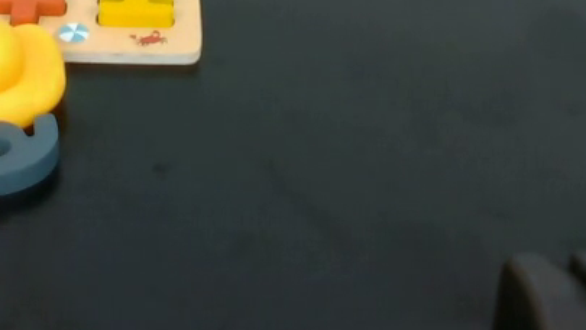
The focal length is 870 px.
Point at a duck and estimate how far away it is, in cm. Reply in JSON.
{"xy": [5, 74], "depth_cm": 29.7}
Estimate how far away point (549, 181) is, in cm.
31.7
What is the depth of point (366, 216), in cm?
29.7
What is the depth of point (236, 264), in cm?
27.8
